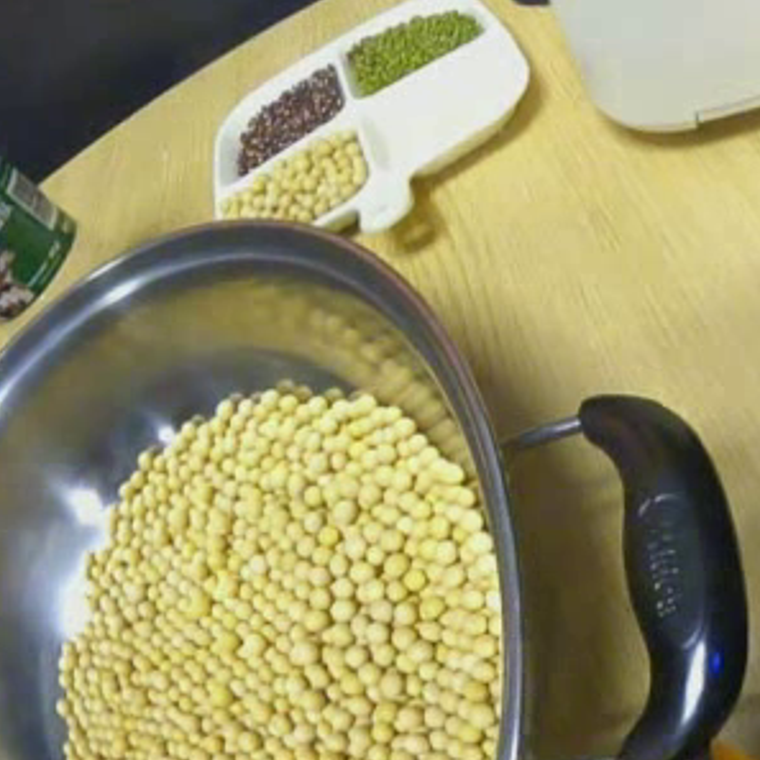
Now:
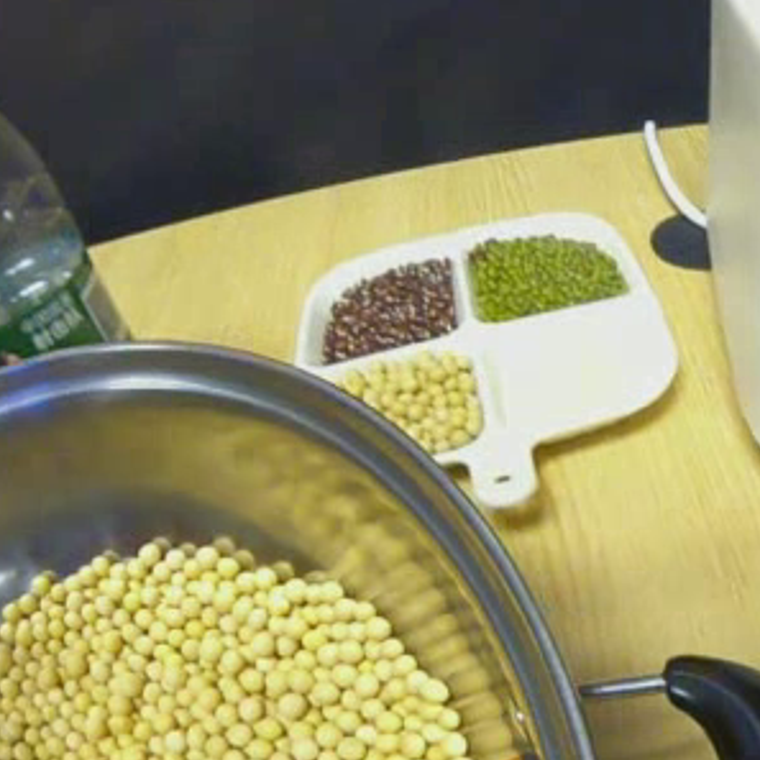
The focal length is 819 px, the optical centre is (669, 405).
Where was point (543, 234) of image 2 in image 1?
[409, 17]
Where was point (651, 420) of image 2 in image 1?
[520, 130]
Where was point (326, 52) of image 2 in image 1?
out of view
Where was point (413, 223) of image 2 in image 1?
[300, 49]
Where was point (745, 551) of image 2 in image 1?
[616, 212]
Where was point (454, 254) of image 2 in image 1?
[334, 59]
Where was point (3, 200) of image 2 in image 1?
out of view
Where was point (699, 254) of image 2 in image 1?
out of view
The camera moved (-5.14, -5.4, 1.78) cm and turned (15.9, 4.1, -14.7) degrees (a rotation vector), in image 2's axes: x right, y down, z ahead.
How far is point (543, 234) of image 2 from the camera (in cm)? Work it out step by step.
Match in image 1: (409, 17)
Lens distortion: too large to triangulate
Estimated depth ≈ 39.1 cm
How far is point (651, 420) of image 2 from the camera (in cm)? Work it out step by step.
Match in image 1: (520, 130)
Lens distortion: too large to triangulate
Estimated depth ≈ 30.4 cm
